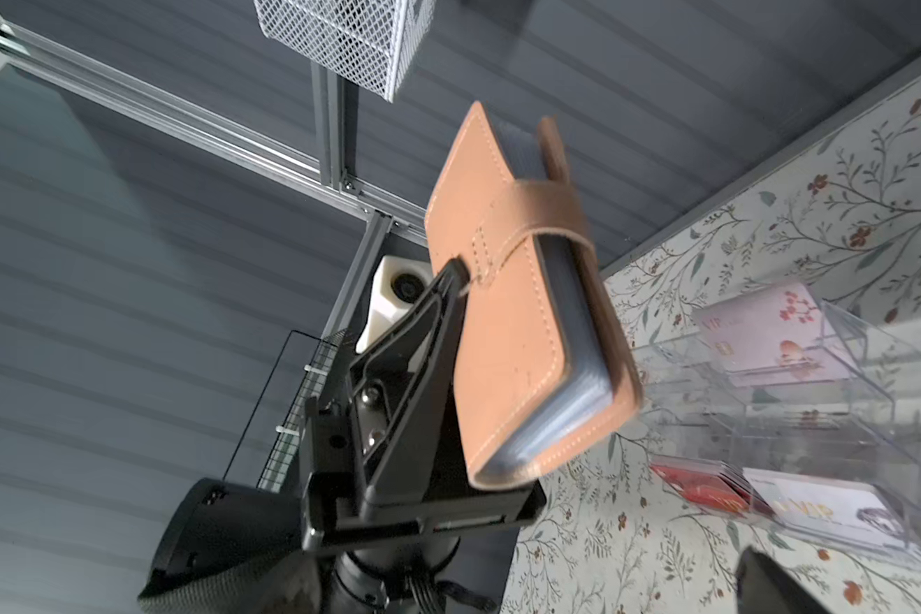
> If this photo were cropped to just its right half, would most of the red card at (695, 485) survive the crop?
yes
> Would an arrow drawn from the gripper pointing away from the red card at (695, 485) aim to the left or right?
left
> To close the sideways distance to the pale VIP-lettered card at (820, 504), should the arm shift left or right as seen by the wrist camera?
right
> From the wrist camera's view, which side of the pale flowered card at (772, 337) faces away from the gripper: left or right?
right
